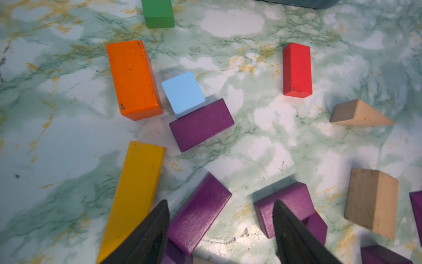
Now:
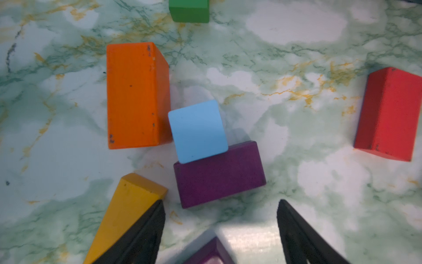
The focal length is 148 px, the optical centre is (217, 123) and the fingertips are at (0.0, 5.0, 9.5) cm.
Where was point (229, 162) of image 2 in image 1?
[208, 113]
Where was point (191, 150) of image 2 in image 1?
[181, 105]
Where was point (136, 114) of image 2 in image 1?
[138, 87]
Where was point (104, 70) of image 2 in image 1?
[96, 68]
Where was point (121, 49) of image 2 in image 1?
[118, 46]
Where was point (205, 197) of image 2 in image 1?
[196, 140]
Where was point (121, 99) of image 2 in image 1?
[125, 79]
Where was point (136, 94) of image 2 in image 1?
[135, 74]
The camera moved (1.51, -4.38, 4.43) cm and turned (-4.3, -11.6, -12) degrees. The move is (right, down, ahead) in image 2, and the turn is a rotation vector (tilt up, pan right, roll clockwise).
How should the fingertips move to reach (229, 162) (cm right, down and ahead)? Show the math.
Match in image 1: (208, 113)
Lens distortion: small
Corrected for the turn = (208, 113) rotated by (4.3, 11.6, 12) degrees = (241, 103)
Disparity in y = 103 - 162 = -59 px
Pixels from centre = 103 - 123 = -20 px
Depth = (focal length · move down - pixels from centre · move ahead) / disparity = (148 · (-4.38) - (-20) · 4.43) / (-59) = (-648.24 - (-88.6)) / (-59) = -559.64 / (-59) = 9.5 cm
Right of the camera ≈ 0.7 cm
Down from the camera ≈ 2.3 cm
Offset = (right, down, depth) - fingertips = (0.7, 2.3, 9.5) - (0.0, 5.0, 9.5) = (0.7, -2.7, 0.0) cm
Is that point where the fingertips would close? no
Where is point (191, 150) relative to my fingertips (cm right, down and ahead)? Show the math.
Match in image 1: (181, 105)
Lens distortion: small
Corrected for the turn = (181, 105) rotated by (4.3, 11.6, 12) degrees = (217, 90)
Disparity in y = 90 - 150 = -60 px
Pixels from centre = 90 - 123 = -33 px
Depth = (focal length · move down - pixels from centre · move ahead) / disparity = (148 · (-4.38) - (-33) · 4.43) / (-60) = (-648.24 - (-146.19)) / (-60) = -502.05 / (-60) = 8.4 cm
Right of the camera = (x - centre x) · depth / focal length = (191 - 217) · 8.4 / 148 = -1.5 cm
Down from the camera = (y - centre y) · depth / focal length = (150 - 123) · 8.4 / 148 = 1.5 cm
Offset = (right, down, depth) - fingertips = (-1.5, 1.5, 8.4) - (0.0, 5.0, 9.5) = (-1.5, -3.5, -1.1) cm
Is that point where the fingertips would close? no
